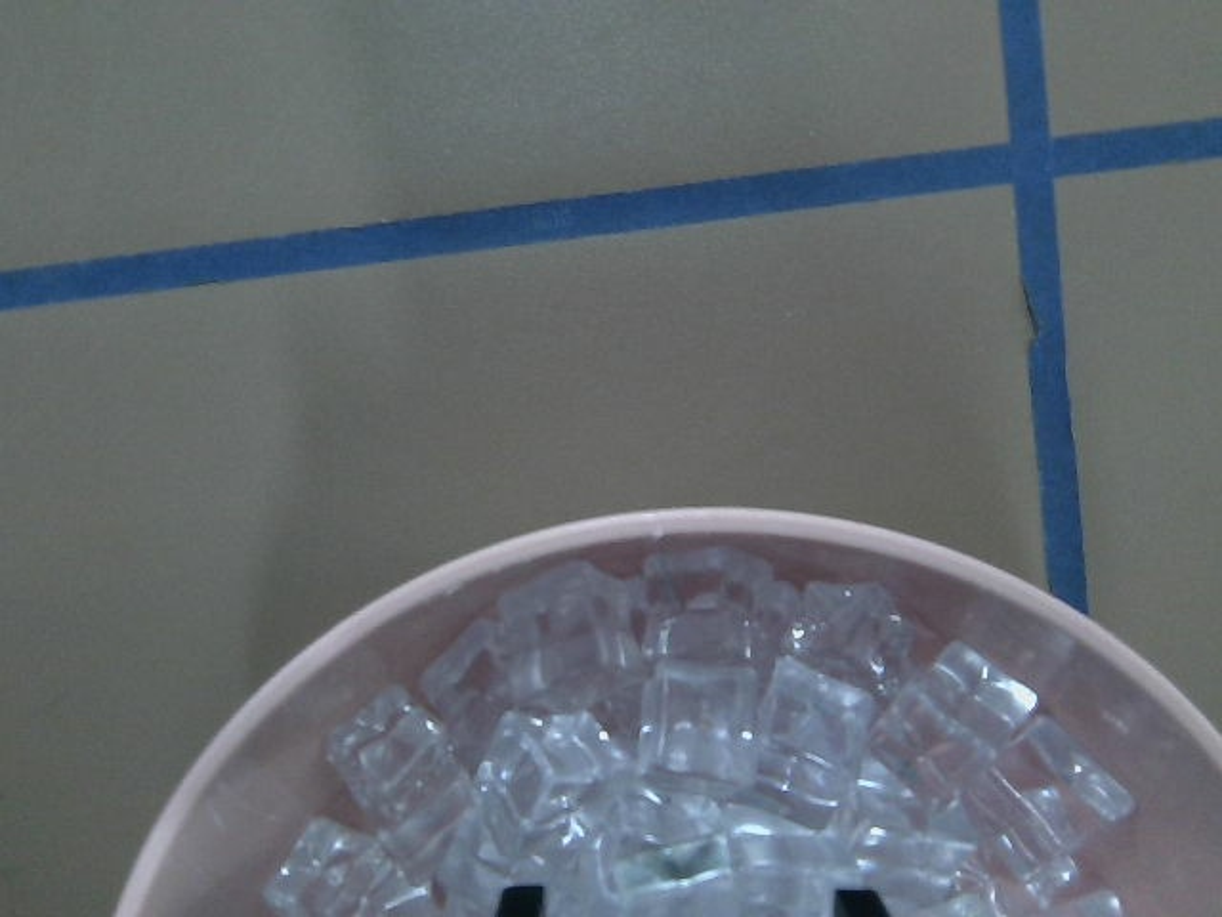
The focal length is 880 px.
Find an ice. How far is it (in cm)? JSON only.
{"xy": [697, 707], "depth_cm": 17.5}
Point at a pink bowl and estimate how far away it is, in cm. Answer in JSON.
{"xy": [226, 830], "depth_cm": 15.3}
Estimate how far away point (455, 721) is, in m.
0.187
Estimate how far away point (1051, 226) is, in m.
0.222
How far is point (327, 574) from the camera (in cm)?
23.2
